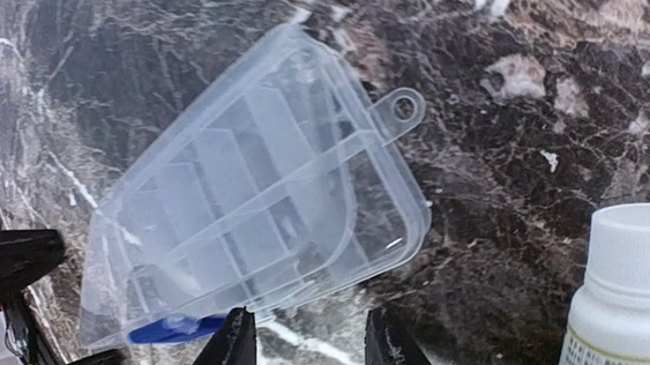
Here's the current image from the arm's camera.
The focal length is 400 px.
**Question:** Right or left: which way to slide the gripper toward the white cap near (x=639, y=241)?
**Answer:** right

